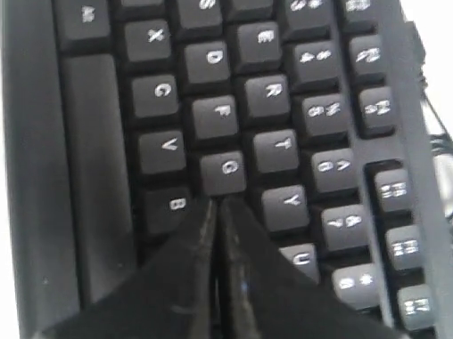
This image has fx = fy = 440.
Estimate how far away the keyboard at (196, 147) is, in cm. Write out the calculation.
Real span ≈ 14.4 cm
Edge pixels: (7, 147), (429, 147)
Span in pixels = 429 - 7 = 422 px
Distance from the camera = focal length × real span / span in pixels = 440 × 14.4 / 422 = 15.0 cm
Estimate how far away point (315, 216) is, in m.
0.147
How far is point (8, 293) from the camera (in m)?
0.149
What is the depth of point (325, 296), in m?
0.069
